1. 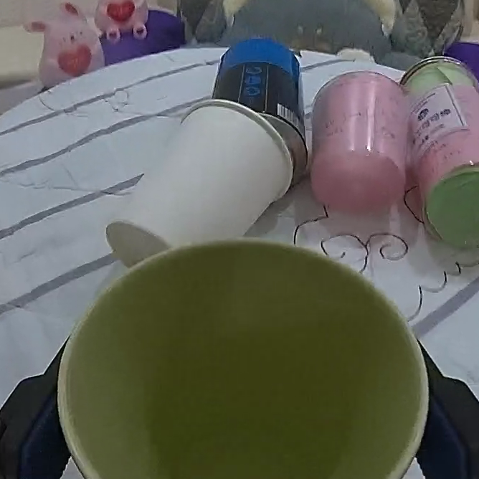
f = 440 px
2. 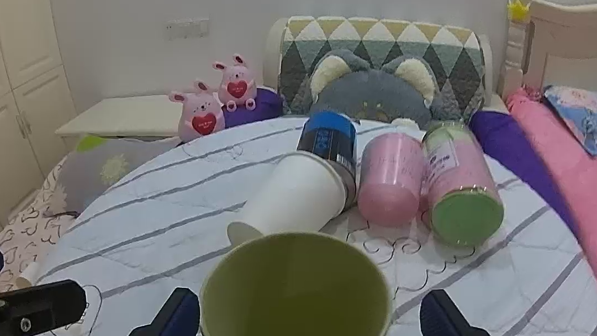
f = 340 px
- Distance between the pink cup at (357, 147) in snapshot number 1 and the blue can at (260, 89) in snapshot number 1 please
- I'd say 6.9 cm.
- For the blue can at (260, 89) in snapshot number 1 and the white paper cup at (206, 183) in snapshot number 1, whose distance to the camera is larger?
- The blue can, it's more distant.
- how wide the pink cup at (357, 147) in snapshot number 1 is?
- Probably around 5.6 cm.
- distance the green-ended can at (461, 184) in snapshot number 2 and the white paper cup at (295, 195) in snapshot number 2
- They're about 13.5 cm apart.
